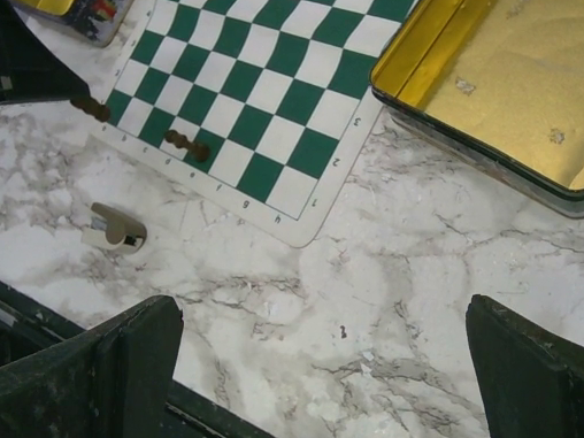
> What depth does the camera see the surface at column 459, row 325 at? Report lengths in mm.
About 326 millimeters.
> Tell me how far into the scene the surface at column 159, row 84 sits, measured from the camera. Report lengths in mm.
About 541 millimeters.
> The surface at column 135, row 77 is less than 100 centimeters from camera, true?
Yes.
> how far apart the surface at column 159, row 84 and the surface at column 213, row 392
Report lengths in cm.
About 31.9 centimeters.
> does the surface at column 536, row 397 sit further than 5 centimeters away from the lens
Yes.
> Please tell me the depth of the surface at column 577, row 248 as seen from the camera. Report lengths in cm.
About 30.1 centimeters.
